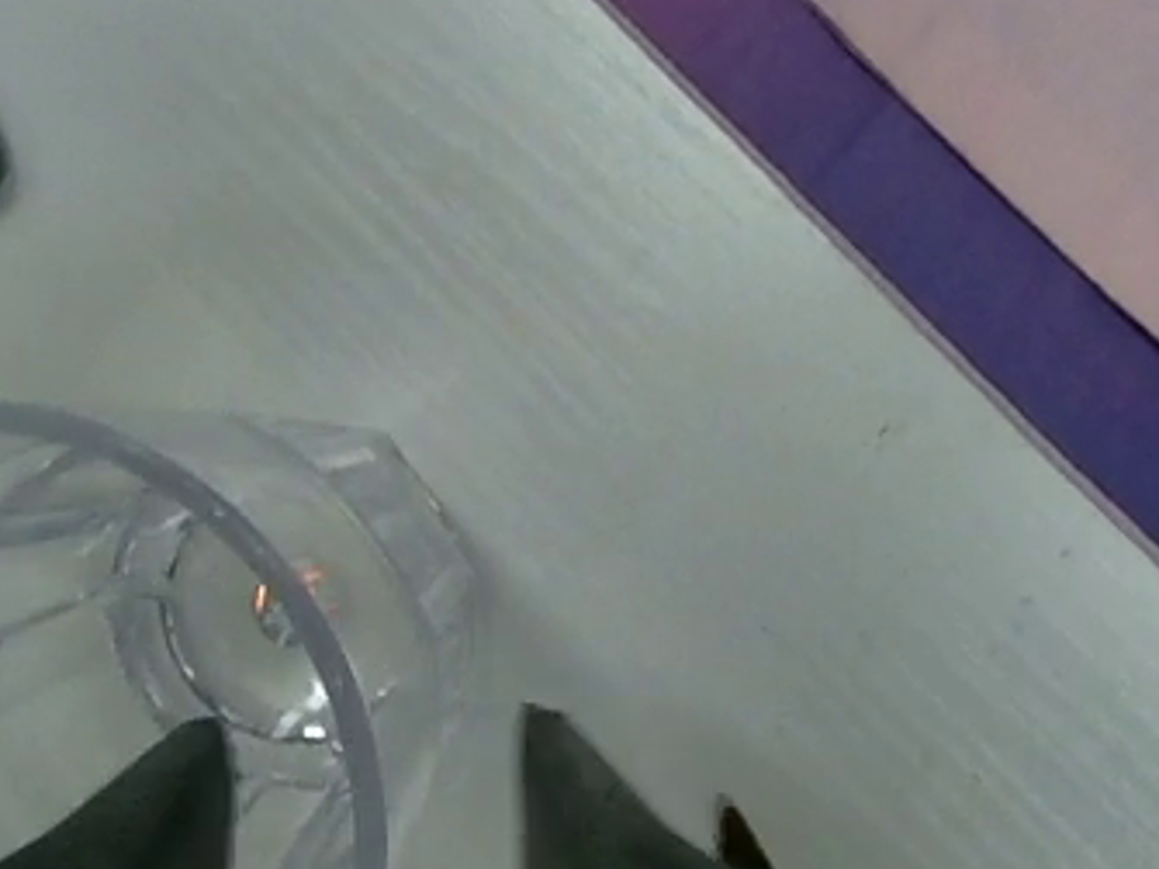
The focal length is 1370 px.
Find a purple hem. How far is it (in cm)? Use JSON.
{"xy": [970, 313], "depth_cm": 19.2}
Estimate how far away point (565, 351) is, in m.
0.208
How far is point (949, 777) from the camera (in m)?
0.206
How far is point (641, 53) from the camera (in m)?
0.196
